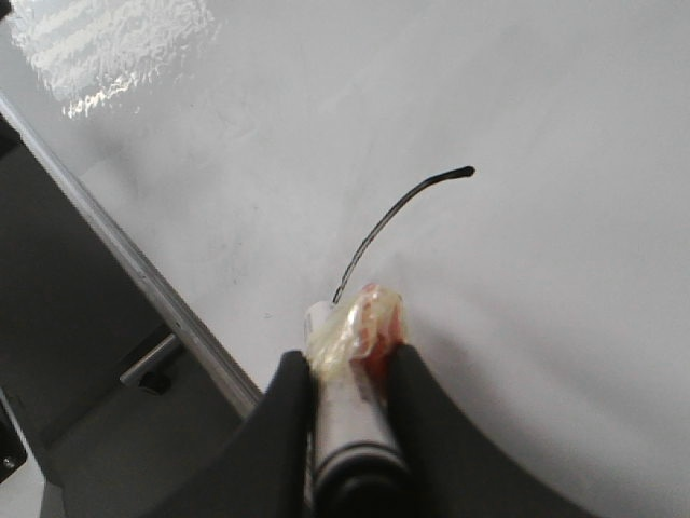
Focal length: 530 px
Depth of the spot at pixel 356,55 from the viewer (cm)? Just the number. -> 23.3
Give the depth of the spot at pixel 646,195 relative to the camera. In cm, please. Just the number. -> 16.1
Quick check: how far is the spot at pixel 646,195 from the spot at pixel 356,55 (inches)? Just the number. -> 5.2
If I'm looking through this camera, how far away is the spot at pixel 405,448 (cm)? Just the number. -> 8.1
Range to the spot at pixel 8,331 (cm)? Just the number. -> 109.7
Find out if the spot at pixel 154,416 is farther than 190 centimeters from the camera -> No.
